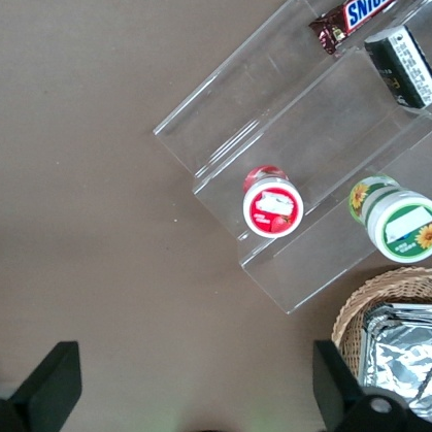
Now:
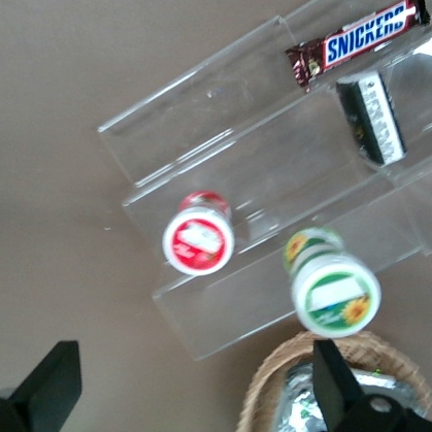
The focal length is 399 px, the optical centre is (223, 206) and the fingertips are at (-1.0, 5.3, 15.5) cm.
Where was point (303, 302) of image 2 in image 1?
[381, 237]
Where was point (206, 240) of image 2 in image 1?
[281, 205]
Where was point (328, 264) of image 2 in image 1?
[396, 200]
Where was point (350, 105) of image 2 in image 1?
[382, 61]
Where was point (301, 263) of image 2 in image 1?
[370, 206]
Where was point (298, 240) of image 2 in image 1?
[360, 189]
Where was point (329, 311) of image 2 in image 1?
[405, 240]
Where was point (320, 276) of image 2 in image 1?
[391, 211]
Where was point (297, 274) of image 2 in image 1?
[368, 216]
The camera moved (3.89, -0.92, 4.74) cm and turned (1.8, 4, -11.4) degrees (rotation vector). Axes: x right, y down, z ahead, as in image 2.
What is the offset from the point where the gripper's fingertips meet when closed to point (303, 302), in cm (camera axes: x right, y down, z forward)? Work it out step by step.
Same point in image 1: (381, 237)
Lens distortion: small
Corrected for the turn = (381, 237) rotated by (-1.8, -4, 11.4) degrees = (340, 276)
Shift in x = 340 - 303 = 37 px
Pixels from centre = 340 - 223 = 117 px
Depth = (focal length · move right - pixels from centre · move ahead) / shift = (399 · 3.89 - 117 · 4.74) / 37 = (1552.11 - 554.58) / 37 = 997.53 / 37 = 27.0 cm
Right of the camera = (x - centre x) · depth / focal length = (303 - 223) · 27.0 / 399 = 5.4 cm
Down from the camera = (y - centre y) · depth / focal length = (302 - 206) · 27.0 / 399 = 6.5 cm
From the fingertips = (right, down, depth) - fingertips = (5.4, 6.5, 27.0) - (-1.0, 5.3, 15.5) = (6.4, 1.2, 11.5) cm
Would the fingertips close on that exact spot? no
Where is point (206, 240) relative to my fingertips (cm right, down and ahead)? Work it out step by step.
Same point in image 1: (281, 205)
Lens distortion: small
Corrected for the turn = (281, 205) rotated by (-1.8, -4, 11.4) degrees = (251, 226)
Shift in x = 251 - 206 = 45 px
Pixels from centre = 251 - 223 = 28 px
Depth = (focal length · move right - pixels from centre · move ahead) / shift = (399 · 3.89 - 28 · 4.74) / 45 = (1552.11 - 132.72) / 45 = 1419.39 / 45 = 31.5 cm
Right of the camera = (x - centre x) · depth / focal length = (206 - 223) · 31.5 / 399 = -1.3 cm
Down from the camera = (y - centre y) · depth / focal length = (240 - 206) · 31.5 / 399 = 2.7 cm
From the fingertips = (right, down, depth) - fingertips = (-1.3, 2.7, 31.5) - (-1.0, 5.3, 15.5) = (-0.3, -2.6, 16.0) cm
Would the fingertips close on that exact spot? no
